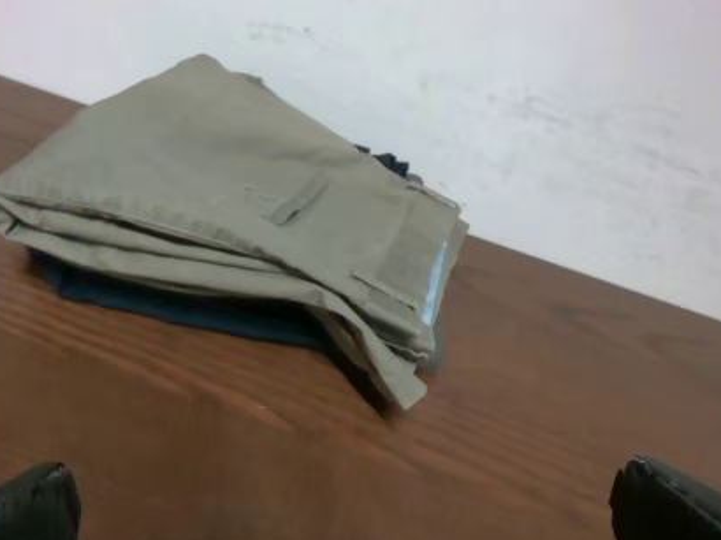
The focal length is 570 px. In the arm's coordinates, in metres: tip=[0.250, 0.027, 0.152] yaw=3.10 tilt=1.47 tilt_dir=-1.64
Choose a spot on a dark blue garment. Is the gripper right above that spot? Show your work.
Dark blue garment: pixel (194, 308)
Spot straight below the gripper: below the picture
Offset right in the picture ≈ -0.055 m
Offset up in the picture ≈ 0.241 m
Picture right, in the arm's axes = (cos(yaw), sin(yaw)) = (cos(3.10), sin(3.10)) = (-0.999, 0.042)
Picture up, in the arm's axes = (-sin(yaw), cos(yaw)) = (-0.042, -0.999)
Move = offset right × picture right + offset up × picture up = -0.055 × (-0.999, 0.042) + 0.241 × (-0.042, -0.999) = (0.045, -0.243) m
New position = tip + move = (0.250, 0.027) + (0.045, -0.243) = (0.295, -0.216) m
Length of the move = √(0.045² + (-0.243)²) = 0.247 m
Lined up (within 0.02 m)? 0.247 ≥ 0.02, so no
